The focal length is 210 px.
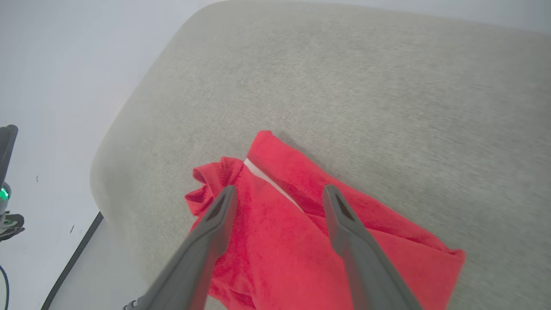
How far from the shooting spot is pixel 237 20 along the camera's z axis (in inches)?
15.90

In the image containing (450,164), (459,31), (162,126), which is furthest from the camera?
(162,126)

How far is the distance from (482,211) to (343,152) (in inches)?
4.55

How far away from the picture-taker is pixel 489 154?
0.169 metres

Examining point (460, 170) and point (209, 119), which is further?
point (209, 119)

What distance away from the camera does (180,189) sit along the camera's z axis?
292 millimetres

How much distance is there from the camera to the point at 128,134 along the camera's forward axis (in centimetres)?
39.0

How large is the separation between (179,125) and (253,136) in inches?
5.65

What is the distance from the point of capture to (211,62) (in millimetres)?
374

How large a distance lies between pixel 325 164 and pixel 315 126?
0.153ft

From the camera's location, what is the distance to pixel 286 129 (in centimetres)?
25.1

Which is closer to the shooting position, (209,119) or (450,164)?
(450,164)

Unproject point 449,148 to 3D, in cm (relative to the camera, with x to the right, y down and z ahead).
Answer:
(15.0, -0.3, 18.1)

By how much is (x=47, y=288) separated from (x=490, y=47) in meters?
1.354

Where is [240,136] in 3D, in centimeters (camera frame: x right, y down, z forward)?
(-4.6, -2.1, 27.7)

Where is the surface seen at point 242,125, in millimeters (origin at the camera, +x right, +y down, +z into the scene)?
(-44, -36, 283)

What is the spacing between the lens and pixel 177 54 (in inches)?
17.28

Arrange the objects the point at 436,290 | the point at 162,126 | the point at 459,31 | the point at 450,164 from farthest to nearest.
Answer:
the point at 162,126 → the point at 459,31 → the point at 450,164 → the point at 436,290

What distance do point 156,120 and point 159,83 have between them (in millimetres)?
94

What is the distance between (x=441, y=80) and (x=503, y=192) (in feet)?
0.379

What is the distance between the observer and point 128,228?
1.072 ft

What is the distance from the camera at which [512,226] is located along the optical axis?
0.147 metres

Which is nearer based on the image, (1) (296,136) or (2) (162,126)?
(1) (296,136)
